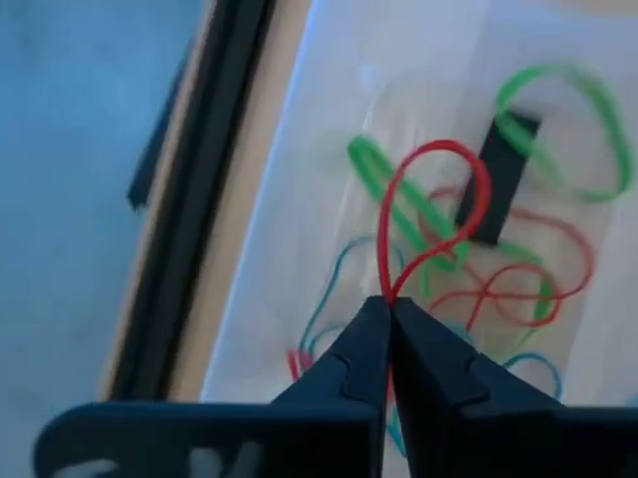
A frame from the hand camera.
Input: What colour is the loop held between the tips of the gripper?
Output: Red
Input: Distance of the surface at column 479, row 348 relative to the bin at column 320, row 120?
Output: about 0.128 m
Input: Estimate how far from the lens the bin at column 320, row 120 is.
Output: about 0.207 m
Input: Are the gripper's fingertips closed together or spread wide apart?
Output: The gripper's fingertips are closed together.
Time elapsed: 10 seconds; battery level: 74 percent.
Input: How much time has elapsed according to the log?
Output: The time elapsed is 10 seconds.
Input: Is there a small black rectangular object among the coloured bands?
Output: Yes, there is a small black rectangular object among the bands.
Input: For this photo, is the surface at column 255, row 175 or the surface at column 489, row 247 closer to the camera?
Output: the surface at column 489, row 247
